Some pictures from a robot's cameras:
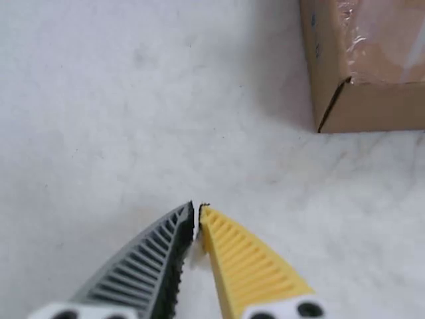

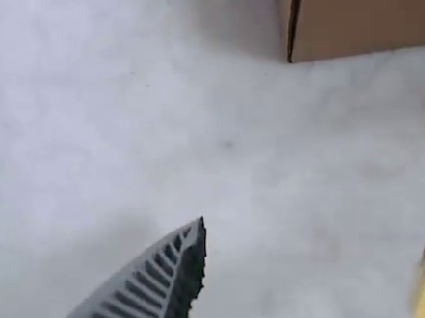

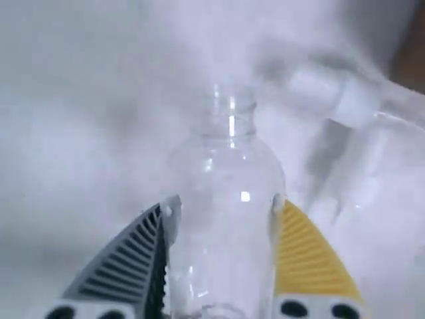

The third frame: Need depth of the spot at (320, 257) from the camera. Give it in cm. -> About 9.5 centimeters
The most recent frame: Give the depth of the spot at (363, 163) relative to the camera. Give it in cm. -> About 17.3 centimeters
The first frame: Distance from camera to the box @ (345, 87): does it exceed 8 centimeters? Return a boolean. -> True
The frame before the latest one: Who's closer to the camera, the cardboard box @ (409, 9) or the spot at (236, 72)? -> The cardboard box @ (409, 9)
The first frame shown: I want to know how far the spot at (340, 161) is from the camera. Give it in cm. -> About 16.7 centimeters
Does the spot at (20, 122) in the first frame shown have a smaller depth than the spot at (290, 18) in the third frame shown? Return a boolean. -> False
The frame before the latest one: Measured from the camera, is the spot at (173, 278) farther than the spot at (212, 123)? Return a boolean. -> False
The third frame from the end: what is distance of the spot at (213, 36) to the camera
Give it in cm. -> About 20.9 centimeters
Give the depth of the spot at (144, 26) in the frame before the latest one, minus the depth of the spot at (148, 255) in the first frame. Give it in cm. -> 7.6 centimeters
